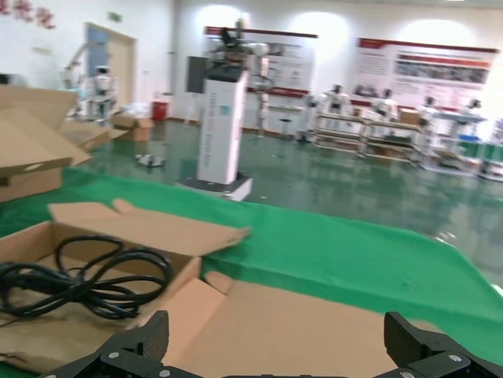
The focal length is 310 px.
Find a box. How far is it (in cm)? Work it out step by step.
Position in the image: (138, 127)
Endpoints: (113, 125), (150, 131)
Size in pixels = √((150 - 113)² + (131 - 125)²) = 37 px
True size ≈ 62.8 cm
Distance from the camera = focal length × true size / size in pixels = 310 × 62.8 / 37 = 526.2 cm
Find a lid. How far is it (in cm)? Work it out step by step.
Position in the image: (170, 232)
Endpoints: (52, 204), (232, 245)
Size in pixels = √((232 - 52)² + (245 - 204)²) = 185 px
True size ≈ 30.8 cm
Distance from the camera = focal length × true size / size in pixels = 310 × 30.8 / 185 = 51.6 cm
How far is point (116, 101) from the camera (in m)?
5.485
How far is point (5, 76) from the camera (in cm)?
376.3
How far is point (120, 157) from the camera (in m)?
4.185
